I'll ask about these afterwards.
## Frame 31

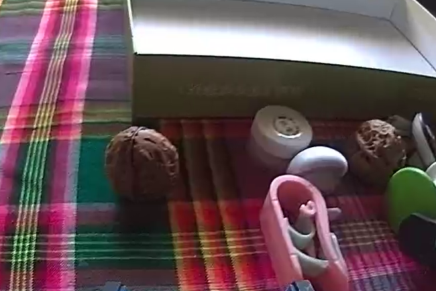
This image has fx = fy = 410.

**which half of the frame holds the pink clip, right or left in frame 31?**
right

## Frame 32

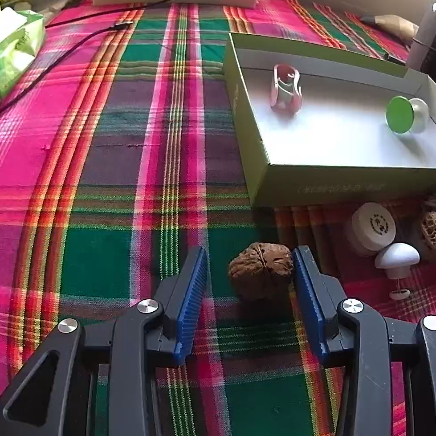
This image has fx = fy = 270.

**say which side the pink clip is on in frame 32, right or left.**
right

